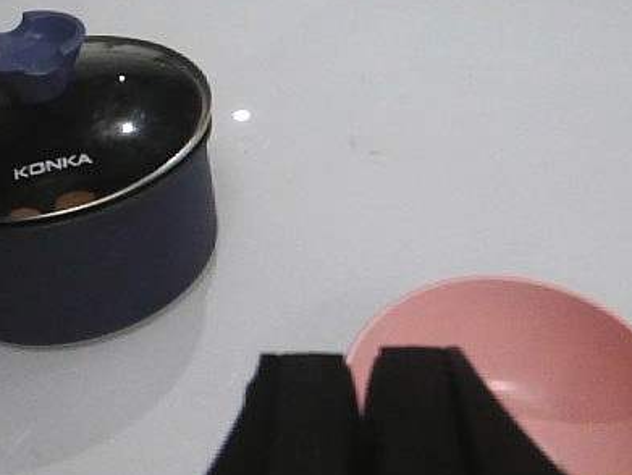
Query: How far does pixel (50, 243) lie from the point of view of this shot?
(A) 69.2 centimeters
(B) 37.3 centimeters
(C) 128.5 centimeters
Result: B
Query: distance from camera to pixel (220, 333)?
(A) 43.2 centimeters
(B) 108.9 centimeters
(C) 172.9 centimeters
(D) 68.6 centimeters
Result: A
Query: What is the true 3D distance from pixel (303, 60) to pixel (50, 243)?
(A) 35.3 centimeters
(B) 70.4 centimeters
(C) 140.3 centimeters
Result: A
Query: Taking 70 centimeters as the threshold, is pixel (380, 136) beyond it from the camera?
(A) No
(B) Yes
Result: A
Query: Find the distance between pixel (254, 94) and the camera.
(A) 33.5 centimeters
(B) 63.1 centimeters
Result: B
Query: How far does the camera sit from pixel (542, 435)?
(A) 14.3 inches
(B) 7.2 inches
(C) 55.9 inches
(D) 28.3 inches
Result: A
